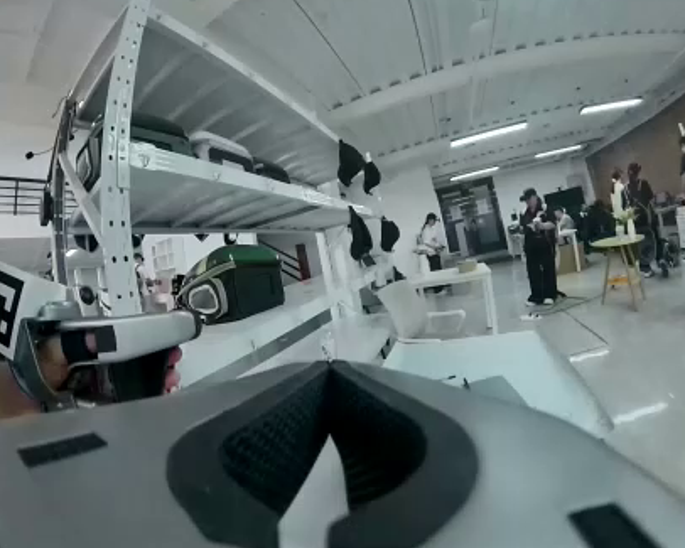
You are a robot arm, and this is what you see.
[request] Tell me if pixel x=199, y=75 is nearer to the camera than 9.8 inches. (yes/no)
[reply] No
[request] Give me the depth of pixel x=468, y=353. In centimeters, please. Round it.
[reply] 103 centimeters
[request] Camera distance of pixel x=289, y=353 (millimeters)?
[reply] 1544 millimeters
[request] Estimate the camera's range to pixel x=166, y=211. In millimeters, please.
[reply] 769 millimeters
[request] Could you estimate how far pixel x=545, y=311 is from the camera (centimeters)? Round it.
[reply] 267 centimeters
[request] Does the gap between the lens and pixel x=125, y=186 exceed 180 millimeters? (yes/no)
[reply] Yes
